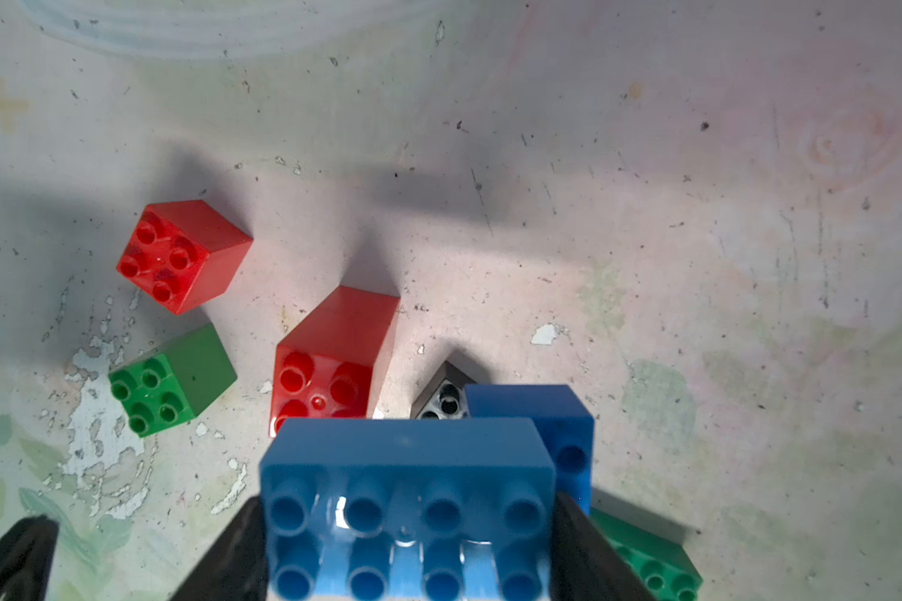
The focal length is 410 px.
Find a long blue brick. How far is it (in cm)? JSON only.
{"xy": [394, 501], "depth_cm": 7.8}
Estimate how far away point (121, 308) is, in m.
0.228
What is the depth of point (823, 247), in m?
0.179
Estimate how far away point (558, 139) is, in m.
0.184
